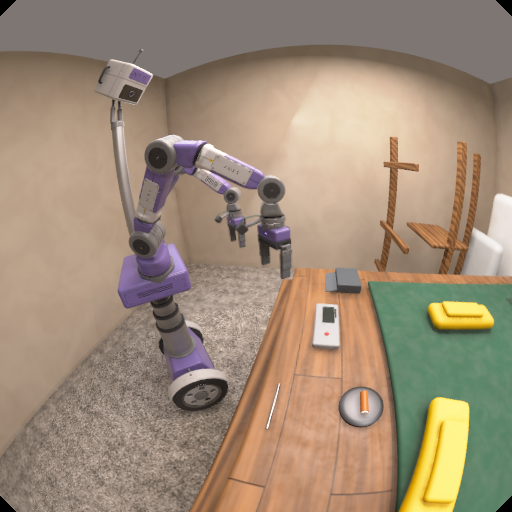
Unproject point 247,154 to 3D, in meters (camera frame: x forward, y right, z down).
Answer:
(2.162, -0.094, -1.127)

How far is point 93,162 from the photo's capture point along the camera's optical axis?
1.36m

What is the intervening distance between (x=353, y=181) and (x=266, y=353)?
196.6 cm

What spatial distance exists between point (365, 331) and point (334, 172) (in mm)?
1819

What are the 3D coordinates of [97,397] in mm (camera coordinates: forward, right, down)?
(1001, -1176, 1050)

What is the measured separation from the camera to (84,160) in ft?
4.15

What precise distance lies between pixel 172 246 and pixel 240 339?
98.2cm

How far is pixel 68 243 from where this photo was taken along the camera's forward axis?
1239 millimetres

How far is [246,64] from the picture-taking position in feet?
5.49

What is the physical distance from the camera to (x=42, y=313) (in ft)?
3.20

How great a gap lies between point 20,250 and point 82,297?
0.71 metres

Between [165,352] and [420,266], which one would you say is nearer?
[165,352]

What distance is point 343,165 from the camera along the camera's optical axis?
1.93 metres

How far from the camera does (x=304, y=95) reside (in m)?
1.71

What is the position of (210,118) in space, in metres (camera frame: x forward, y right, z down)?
(2.068, -0.531, -1.605)

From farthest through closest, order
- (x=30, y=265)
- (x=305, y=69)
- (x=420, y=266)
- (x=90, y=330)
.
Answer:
1. (x=420, y=266)
2. (x=305, y=69)
3. (x=90, y=330)
4. (x=30, y=265)

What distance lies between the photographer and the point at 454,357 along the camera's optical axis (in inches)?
16.02

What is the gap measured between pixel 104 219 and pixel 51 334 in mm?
1136

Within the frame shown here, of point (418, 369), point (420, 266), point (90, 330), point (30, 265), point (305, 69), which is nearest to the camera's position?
point (418, 369)

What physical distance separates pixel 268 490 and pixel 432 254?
9.237 ft

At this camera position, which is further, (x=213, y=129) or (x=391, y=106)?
(x=213, y=129)

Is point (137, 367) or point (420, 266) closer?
point (137, 367)

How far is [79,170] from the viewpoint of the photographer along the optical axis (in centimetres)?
124.1
